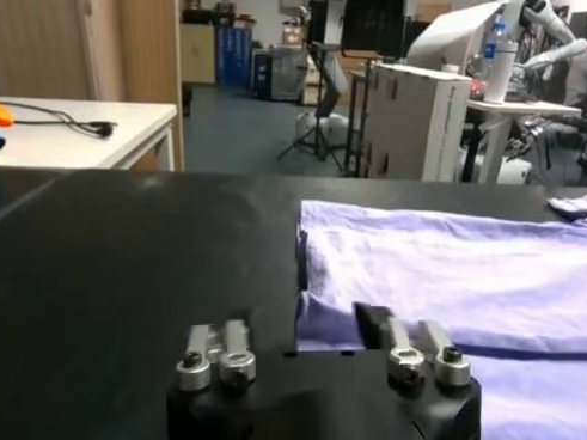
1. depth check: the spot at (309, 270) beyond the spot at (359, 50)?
No.
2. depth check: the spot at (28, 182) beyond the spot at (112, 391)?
Yes.
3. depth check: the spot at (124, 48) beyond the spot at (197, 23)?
No.
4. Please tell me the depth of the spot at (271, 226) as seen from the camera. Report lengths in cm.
41.3
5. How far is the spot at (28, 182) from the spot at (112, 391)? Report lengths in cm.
38.6
